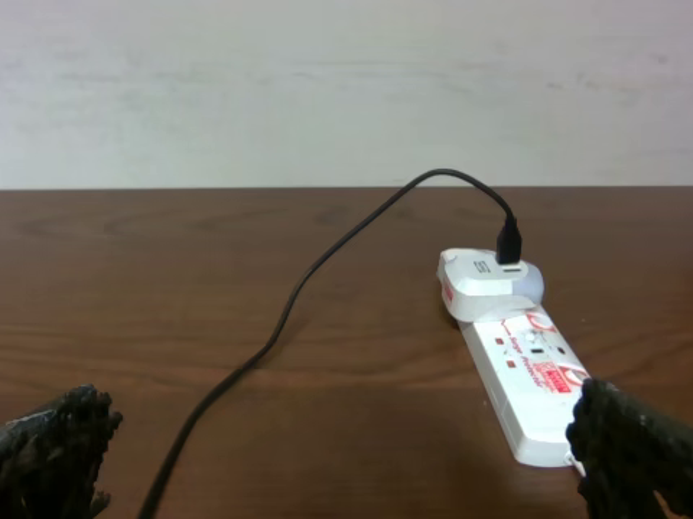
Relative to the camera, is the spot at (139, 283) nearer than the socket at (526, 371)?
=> No
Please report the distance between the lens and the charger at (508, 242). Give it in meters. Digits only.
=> 0.35
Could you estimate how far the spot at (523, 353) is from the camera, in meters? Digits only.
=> 0.32
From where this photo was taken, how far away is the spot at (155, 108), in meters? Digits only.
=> 0.55
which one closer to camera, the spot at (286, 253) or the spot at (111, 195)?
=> spot at (286, 253)
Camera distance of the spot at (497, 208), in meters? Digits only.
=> 0.57
